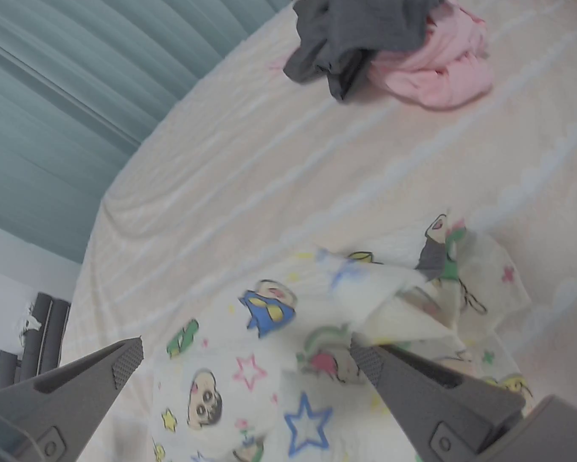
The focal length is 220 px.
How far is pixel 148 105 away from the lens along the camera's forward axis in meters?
1.04

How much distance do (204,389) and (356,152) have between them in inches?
9.98

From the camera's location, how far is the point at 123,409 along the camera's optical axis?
21.7cm

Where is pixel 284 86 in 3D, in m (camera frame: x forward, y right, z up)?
(0.361, 0.003, 0.262)

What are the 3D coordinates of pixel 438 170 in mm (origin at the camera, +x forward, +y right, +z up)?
(167, 126, 48)

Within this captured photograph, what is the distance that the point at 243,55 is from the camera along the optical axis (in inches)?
24.89

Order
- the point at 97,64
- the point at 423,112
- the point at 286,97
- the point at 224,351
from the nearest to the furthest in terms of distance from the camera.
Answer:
the point at 224,351 → the point at 423,112 → the point at 286,97 → the point at 97,64

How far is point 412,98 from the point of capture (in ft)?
0.63

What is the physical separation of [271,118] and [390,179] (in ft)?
0.76

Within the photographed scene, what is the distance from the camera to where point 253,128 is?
0.35 m

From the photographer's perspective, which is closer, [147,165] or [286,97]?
[286,97]

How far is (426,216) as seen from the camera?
16.0cm

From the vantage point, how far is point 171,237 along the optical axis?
34.1cm

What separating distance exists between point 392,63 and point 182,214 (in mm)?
369

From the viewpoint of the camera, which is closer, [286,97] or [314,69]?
[314,69]

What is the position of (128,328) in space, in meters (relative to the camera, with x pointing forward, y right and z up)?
(0.302, -0.276, -0.177)

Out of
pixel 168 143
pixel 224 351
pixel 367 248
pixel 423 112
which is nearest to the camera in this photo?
pixel 224 351

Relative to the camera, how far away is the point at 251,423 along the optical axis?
0.12 m

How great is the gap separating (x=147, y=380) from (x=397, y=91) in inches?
18.20

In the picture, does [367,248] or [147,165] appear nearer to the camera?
[367,248]

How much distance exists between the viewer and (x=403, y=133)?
198mm

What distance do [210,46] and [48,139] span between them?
1.22m

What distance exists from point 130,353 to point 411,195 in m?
0.21
